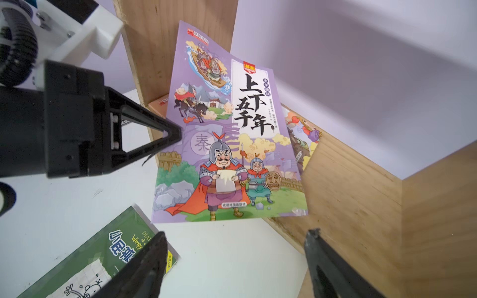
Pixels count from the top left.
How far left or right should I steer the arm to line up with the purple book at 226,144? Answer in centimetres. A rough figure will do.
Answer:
I'd say 1 cm left.
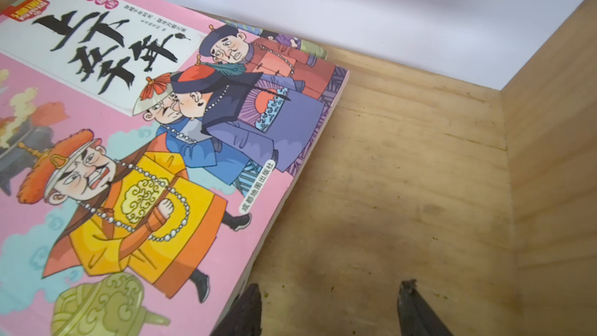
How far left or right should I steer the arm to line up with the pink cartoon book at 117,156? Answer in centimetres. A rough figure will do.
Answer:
I'd say 12 cm left.
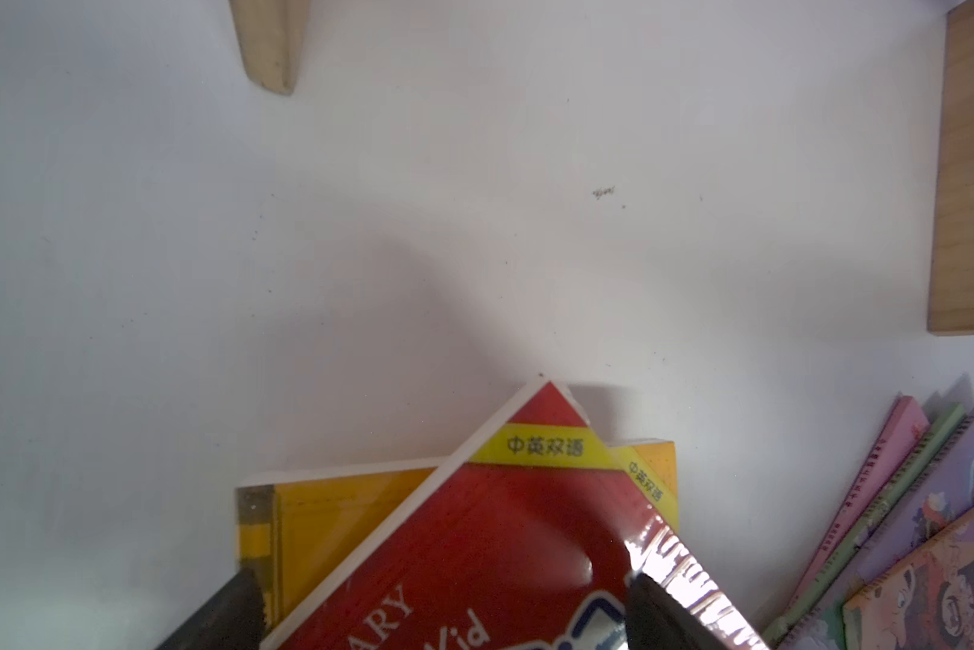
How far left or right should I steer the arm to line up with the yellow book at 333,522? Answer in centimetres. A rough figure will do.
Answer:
I'd say 3 cm left.
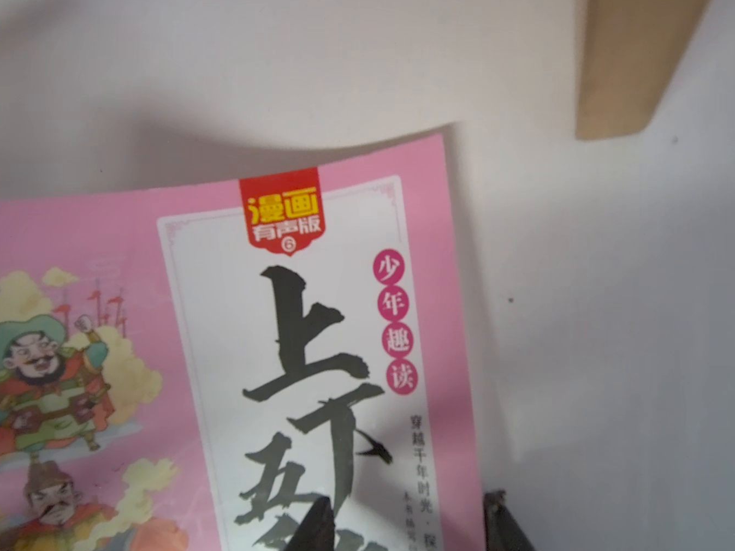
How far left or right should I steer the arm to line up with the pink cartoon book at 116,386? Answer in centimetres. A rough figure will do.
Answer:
I'd say 8 cm left.
